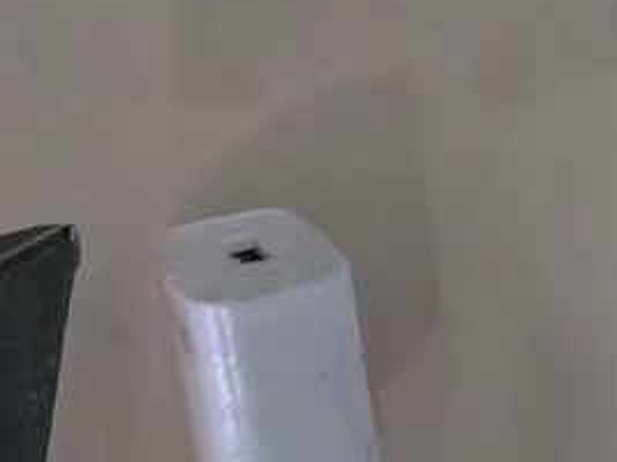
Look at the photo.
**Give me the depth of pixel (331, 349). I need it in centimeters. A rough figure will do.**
11cm

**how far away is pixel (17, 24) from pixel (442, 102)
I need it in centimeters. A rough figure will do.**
6cm

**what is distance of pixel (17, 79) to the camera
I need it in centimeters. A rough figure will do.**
12cm

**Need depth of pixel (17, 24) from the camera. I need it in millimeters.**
117mm

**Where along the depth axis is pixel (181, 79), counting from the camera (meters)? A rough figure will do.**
0.13m

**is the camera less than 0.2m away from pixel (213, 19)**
yep

